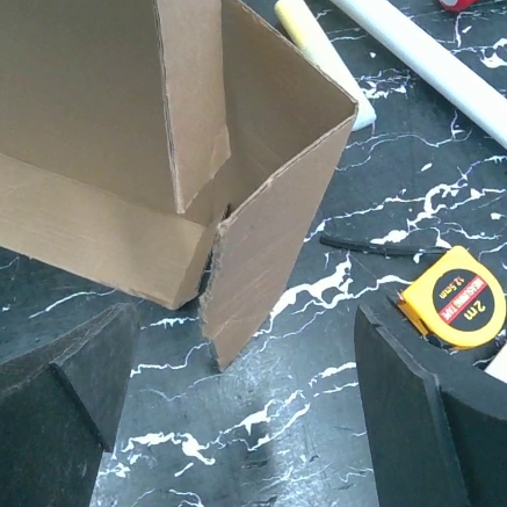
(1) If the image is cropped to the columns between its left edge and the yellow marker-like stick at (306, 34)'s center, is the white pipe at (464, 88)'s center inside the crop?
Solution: No.
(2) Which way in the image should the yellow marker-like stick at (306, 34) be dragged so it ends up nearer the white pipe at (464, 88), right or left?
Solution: Right.
